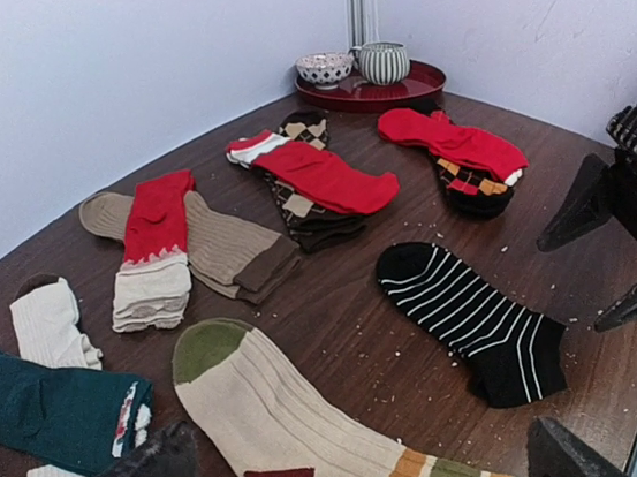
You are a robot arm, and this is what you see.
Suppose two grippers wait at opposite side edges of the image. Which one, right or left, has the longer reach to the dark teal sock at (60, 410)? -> Right.
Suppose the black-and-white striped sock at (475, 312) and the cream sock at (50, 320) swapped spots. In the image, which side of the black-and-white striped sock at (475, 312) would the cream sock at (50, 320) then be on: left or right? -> Right.
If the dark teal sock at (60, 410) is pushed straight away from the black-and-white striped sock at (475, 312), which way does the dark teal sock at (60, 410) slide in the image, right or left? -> Left.
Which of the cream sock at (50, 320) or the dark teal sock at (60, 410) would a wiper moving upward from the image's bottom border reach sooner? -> The dark teal sock.
